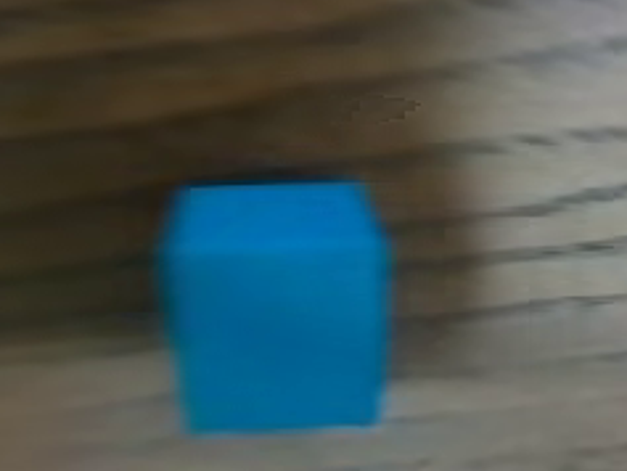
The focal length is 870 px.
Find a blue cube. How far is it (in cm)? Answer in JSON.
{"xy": [276, 308], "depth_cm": 10.5}
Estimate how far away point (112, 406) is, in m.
0.136
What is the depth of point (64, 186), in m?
0.123
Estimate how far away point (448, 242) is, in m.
0.128
